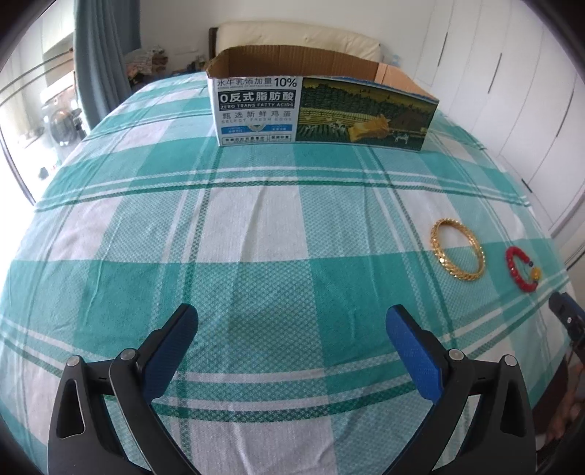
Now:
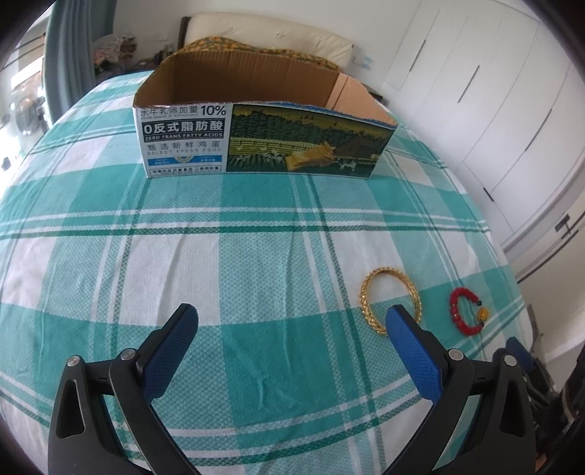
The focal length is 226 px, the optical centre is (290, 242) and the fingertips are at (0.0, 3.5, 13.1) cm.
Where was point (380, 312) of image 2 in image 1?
[450, 256]
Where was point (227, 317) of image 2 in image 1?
[314, 252]
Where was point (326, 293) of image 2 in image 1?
[402, 236]
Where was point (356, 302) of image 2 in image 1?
[428, 246]
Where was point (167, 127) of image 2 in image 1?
[242, 97]
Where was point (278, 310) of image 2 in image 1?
[362, 247]
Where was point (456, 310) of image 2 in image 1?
[513, 264]
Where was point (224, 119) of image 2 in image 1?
[295, 90]
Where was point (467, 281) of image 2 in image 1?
[517, 244]
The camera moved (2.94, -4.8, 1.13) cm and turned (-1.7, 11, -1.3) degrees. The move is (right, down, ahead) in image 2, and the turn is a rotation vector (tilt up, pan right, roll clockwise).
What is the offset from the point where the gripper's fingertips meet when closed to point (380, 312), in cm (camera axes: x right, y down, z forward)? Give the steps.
In image 1: (450, 256)
Lens distortion: large, but it has little effect on this depth
With the camera's turn undone = (450, 256) rotated by (1.7, -11, 1.3) degrees = (392, 251)
Parallax in y = 251 − 312 = -61 px
Pixels from centre = 251 − 242 = 9 px
Depth = (focal length × move down − pixels from centre × move ahead) / parallax = (226 × (-4.8) − 9 × 1.13) / (-61) = (-1084.8 − 10.17) / (-61) = -1094.97 / (-61) = 18.0 cm
Right of the camera ≈ 7.8 cm
Down from the camera ≈ 6.1 cm
From the fingertips = (right, down, depth) − fingertips = (7.8, 6.1, 18.0) − (0.0, 3.5, 13.1) = (7.8, 2.6, 4.9) cm
Would the fingertips close on that exact spot? no
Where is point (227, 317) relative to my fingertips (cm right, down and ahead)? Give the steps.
In image 1: (314, 252)
Lens distortion: small
With the camera's turn undone = (314, 252) rotated by (1.7, -11, 1.3) degrees = (270, 245)
Parallax in y = 245 − 317 = -72 px
Pixels from centre = 245 − 242 = 3 px
Depth = (focal length × move down − pixels from centre × move ahead) / parallax = (226 × (-4.8) − 3 × 1.13) / (-72) = (-1084.8 − 3.39) / (-72) = -1088.19 / (-72) = 15.1 cm
Right of the camera ≈ -4.5 cm
Down from the camera ≈ 5.3 cm
From the fingertips = (right, down, depth) − fingertips = (-4.5, 5.3, 15.1) − (0.0, 3.5, 13.1) = (-4.5, 1.8, 2.0) cm
Would the fingertips close on that exact spot? no
